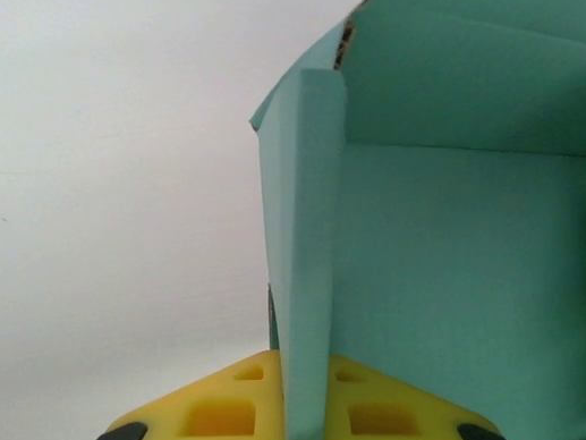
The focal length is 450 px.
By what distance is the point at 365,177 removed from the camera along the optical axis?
132 millimetres

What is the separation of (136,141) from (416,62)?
0.201 meters

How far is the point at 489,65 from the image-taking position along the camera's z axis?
0.370 ft

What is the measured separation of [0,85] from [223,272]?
0.606 feet

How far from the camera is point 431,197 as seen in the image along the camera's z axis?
5.32 inches

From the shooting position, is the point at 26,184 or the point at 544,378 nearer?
the point at 544,378

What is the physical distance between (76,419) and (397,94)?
0.657ft

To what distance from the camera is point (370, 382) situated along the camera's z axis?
0.253 feet

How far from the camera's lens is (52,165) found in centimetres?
25.6

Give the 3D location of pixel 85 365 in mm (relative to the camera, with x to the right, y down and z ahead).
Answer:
(-100, 70, 217)

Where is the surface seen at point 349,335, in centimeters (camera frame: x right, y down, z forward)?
(1.6, 3.2, 12.6)

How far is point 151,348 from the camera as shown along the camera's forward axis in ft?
0.728

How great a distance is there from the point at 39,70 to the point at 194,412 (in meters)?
0.286

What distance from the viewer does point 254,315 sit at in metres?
0.232

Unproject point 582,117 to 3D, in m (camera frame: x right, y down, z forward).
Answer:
(0.090, -0.032, 0.135)

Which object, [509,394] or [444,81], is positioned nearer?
[444,81]

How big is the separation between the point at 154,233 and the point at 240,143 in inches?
2.93

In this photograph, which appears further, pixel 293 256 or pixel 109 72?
pixel 109 72

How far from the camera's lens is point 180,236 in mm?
246

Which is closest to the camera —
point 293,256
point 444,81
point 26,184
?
point 293,256

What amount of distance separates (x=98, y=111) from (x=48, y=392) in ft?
0.525

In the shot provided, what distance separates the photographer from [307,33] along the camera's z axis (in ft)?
1.025

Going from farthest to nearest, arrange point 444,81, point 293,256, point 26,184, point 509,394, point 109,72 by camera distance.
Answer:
point 109,72 > point 26,184 > point 509,394 > point 444,81 > point 293,256
